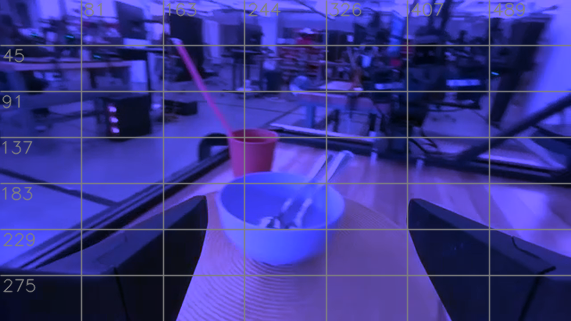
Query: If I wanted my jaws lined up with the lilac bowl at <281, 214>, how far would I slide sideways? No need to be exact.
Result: Should be 2 cm left.
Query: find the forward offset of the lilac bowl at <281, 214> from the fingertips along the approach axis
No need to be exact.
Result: 26 cm along the approach axis.
